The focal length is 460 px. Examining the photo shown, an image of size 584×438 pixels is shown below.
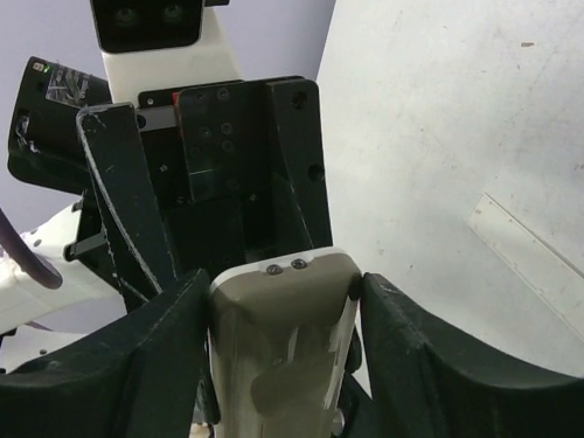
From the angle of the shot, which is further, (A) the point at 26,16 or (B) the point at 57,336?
(A) the point at 26,16

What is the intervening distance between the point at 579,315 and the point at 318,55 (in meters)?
0.600

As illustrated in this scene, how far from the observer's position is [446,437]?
7.0 cm

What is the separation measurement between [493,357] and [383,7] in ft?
1.829

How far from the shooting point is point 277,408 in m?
0.162

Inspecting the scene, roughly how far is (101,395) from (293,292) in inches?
2.94

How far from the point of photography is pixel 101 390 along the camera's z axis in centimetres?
6.4

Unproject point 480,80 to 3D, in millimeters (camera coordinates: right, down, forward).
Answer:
(160, -118, 389)

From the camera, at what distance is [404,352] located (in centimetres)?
9.4

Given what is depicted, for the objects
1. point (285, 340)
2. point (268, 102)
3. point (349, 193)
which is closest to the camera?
point (285, 340)

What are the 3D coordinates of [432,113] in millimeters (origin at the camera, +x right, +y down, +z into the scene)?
(135, -101, 440)

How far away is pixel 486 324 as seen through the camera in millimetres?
343

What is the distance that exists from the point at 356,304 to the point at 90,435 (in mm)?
99

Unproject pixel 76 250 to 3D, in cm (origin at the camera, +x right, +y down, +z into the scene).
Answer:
(-14.7, 2.2, 31.3)

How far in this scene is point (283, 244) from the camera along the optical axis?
0.221 meters

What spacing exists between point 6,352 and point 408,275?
379mm

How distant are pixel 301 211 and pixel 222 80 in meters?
0.073

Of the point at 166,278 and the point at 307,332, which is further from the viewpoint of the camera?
the point at 166,278

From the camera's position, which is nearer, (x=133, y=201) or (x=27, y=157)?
(x=133, y=201)

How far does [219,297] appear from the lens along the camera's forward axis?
0.134 m

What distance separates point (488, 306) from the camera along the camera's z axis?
0.344 metres

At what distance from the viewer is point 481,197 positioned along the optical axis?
36.6cm

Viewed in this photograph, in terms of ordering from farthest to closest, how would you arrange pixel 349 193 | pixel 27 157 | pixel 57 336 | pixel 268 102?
1. pixel 349 193
2. pixel 57 336
3. pixel 27 157
4. pixel 268 102
